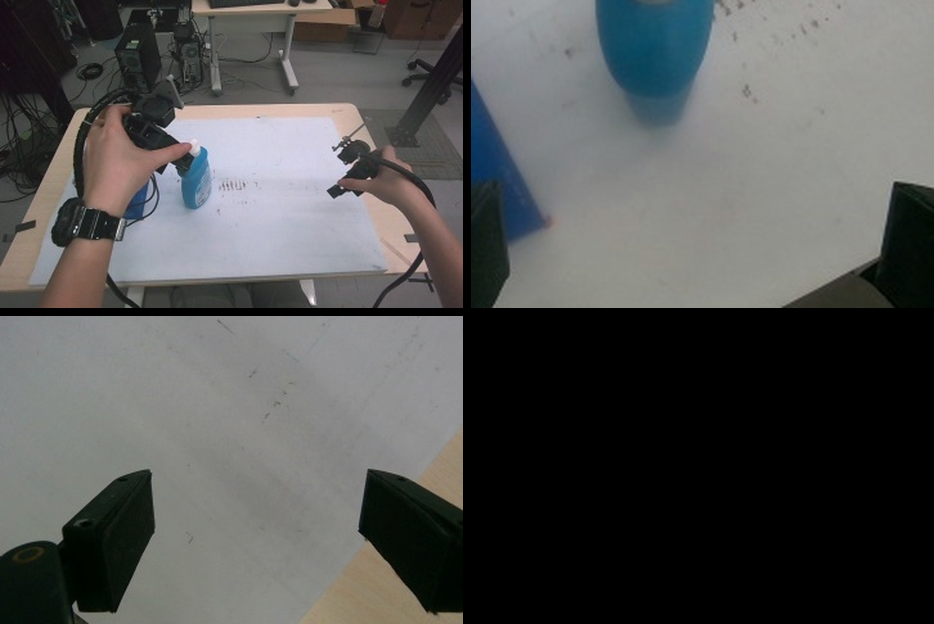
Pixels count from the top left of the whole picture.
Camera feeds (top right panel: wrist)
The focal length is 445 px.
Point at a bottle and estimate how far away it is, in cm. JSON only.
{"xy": [655, 21], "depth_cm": 17.6}
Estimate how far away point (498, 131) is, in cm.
35.6
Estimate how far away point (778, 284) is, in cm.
34.7
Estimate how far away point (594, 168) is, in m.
0.354
